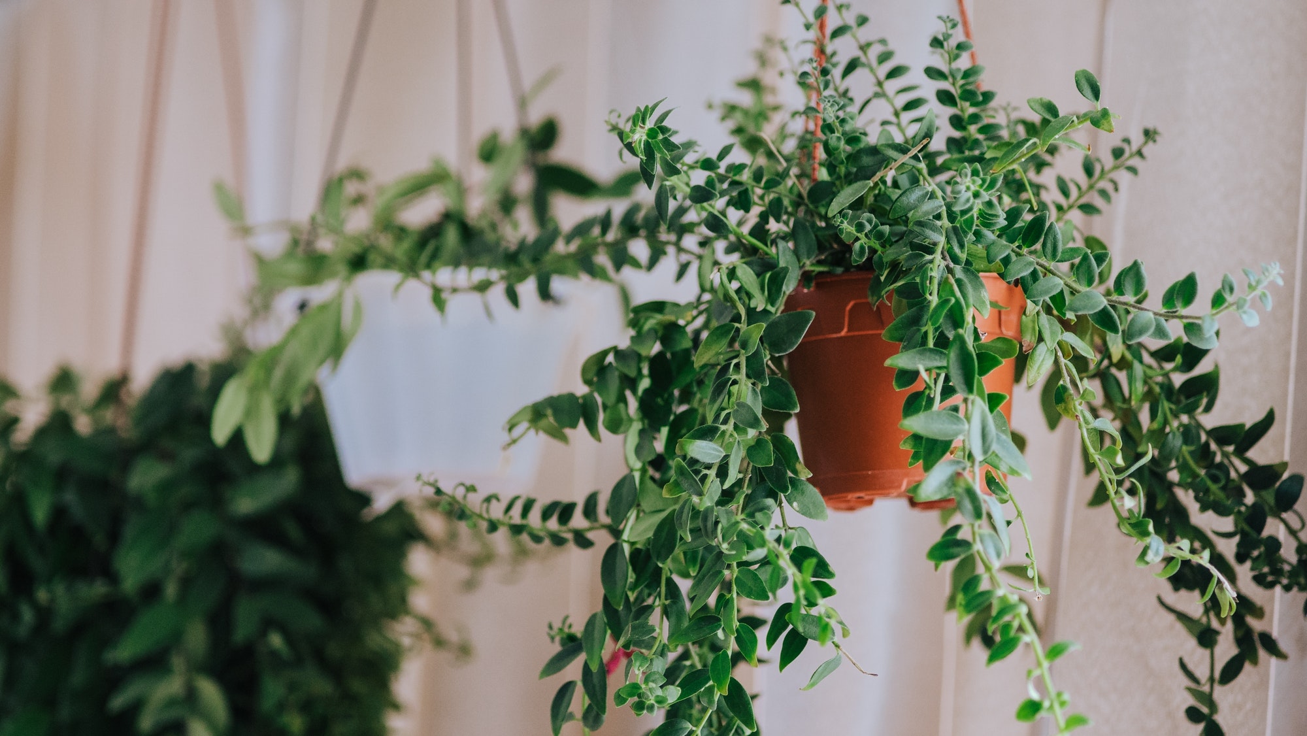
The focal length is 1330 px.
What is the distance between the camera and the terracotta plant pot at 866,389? 0.669 m
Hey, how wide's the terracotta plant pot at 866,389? 0.136 m
